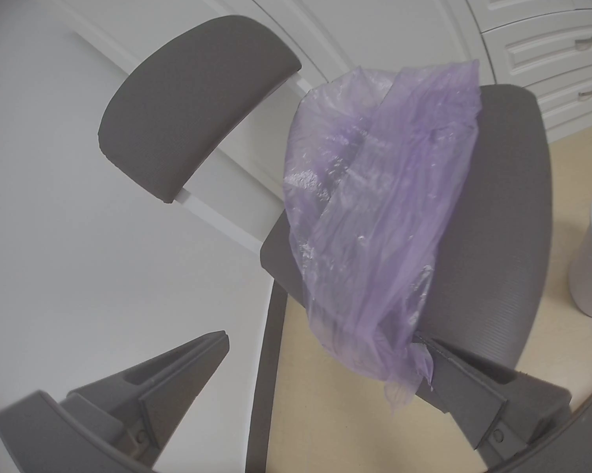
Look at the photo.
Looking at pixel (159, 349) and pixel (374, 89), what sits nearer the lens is pixel (374, 89).
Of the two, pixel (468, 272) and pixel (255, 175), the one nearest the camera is pixel (468, 272).
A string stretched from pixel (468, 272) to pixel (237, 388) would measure 76 centimetres.
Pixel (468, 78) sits 17 centimetres from the camera.
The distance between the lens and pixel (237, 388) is 59 centimetres.
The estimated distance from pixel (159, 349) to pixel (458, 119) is 80 centimetres.
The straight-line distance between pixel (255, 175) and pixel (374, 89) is 54 centimetres.
